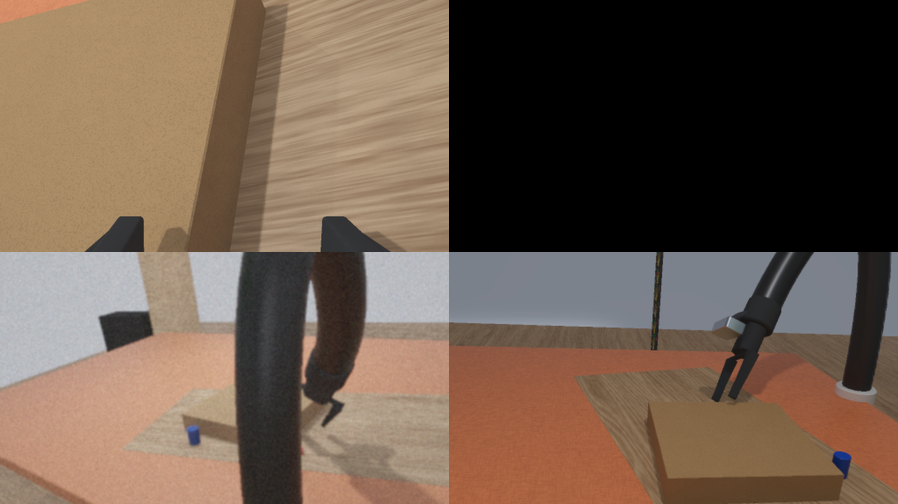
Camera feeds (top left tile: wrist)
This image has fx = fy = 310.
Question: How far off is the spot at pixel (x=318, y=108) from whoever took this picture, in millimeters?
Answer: The spot at pixel (x=318, y=108) sits 164mm from the camera.

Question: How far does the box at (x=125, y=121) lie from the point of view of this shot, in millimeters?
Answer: The box at (x=125, y=121) sits 159mm from the camera.

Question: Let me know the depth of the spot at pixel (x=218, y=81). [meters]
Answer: The range from the camera to the spot at pixel (x=218, y=81) is 0.145m.

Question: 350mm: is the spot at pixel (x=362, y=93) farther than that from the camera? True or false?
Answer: false

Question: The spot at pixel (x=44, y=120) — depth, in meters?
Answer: In camera coordinates, the spot at pixel (x=44, y=120) has a depth of 0.189m.

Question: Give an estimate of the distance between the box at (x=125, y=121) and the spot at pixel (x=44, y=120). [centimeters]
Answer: The direct distance between the box at (x=125, y=121) and the spot at pixel (x=44, y=120) works out to 6.6cm.

